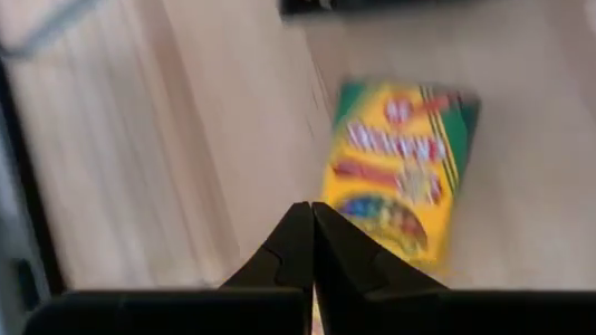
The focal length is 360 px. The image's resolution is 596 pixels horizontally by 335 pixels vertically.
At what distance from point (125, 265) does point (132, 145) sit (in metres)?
0.126

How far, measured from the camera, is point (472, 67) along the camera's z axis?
0.208 m

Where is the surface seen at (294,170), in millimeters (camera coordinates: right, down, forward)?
(-3, 2, 266)

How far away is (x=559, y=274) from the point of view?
199 millimetres

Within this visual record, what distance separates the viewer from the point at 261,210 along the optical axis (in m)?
0.283

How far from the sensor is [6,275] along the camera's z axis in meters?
0.185

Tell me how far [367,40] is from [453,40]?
51mm

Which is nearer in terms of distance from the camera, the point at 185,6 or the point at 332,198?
the point at 332,198

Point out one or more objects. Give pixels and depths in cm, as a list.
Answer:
- glossy cardboard crayon box [399,169]: 20.5 cm

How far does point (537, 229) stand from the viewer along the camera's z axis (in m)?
0.202

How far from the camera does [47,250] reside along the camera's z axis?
16.84 inches

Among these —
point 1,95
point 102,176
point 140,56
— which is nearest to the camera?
point 140,56

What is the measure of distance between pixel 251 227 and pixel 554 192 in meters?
0.198

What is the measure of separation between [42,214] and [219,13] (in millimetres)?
348

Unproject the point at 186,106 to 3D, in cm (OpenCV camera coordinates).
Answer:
(-9.7, -5.3, 30.7)

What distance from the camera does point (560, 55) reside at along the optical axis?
0.189 metres

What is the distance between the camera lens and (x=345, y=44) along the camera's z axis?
0.785 ft

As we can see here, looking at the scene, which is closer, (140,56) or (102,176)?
(140,56)
